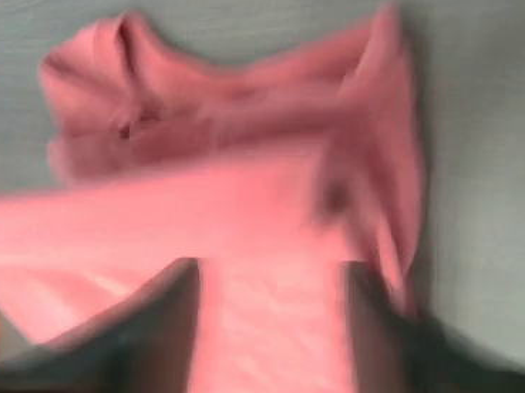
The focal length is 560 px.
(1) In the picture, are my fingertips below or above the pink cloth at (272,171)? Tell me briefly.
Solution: In the picture, the fingertips are below the pink cloth at (272,171).
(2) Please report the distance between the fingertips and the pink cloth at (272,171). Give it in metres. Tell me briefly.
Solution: Roughly 0.080 m.
